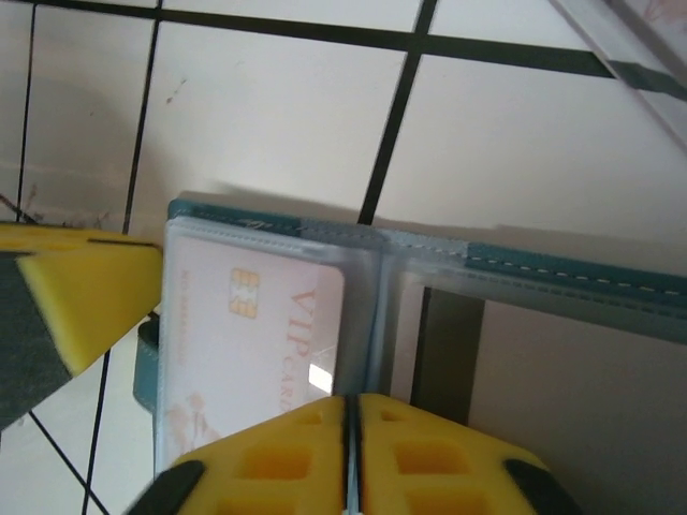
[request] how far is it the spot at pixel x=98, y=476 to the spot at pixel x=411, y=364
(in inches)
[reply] 7 in
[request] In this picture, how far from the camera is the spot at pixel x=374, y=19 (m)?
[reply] 0.10 m
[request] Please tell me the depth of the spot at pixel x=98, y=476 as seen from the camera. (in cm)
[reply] 18 cm
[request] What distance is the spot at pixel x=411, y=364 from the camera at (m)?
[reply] 0.09 m
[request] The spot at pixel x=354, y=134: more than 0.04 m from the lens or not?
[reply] yep
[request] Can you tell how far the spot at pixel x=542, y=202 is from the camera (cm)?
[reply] 8 cm
